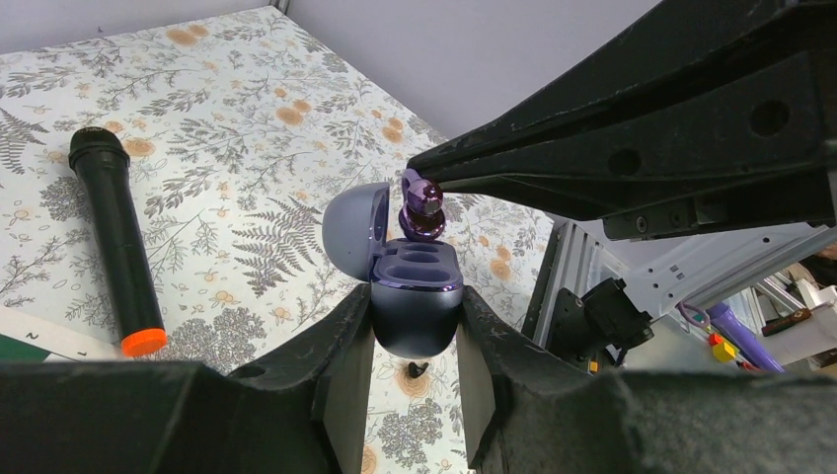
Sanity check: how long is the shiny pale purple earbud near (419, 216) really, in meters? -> Estimated 0.022m.
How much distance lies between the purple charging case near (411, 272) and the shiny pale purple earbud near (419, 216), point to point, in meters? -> Looks like 0.035m.
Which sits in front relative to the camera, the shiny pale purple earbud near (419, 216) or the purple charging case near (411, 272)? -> The nearer one is the purple charging case.
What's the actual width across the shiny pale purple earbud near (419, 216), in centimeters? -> My estimate is 1.3cm.
